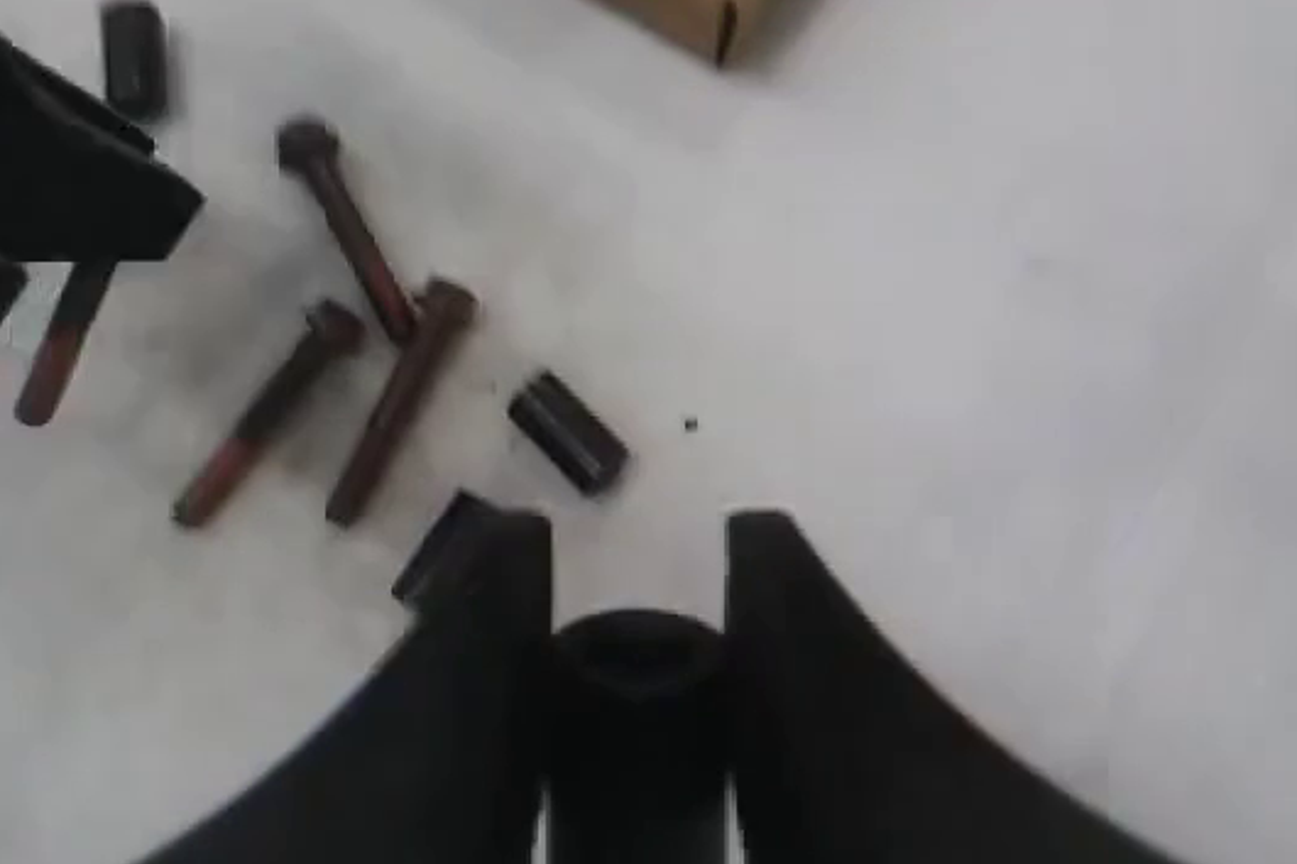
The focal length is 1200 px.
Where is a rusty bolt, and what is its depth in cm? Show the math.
Pixel: (309, 148)
Endpoints: (293, 120), (405, 343)
Size in pixels = sqrt((405 - 293)^2 + (343 - 120)^2) = 250 px
True size ≈ 7.8 cm
Depth = focal length * true size / size in pixels = 1200 * 7.8 / 250 = 37.4 cm
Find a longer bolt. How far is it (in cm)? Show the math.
Pixel: (446, 302)
Endpoints: (348, 526), (457, 285)
Size in pixels = sqrt((457 - 348)^2 + (526 - 285)^2) = 265 px
True size ≈ 7.5 cm
Depth = focal length * true size / size in pixels = 1200 * 7.5 / 265 = 34.0 cm
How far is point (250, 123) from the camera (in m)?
0.386
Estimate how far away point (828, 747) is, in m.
0.077
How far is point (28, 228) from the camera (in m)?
0.261
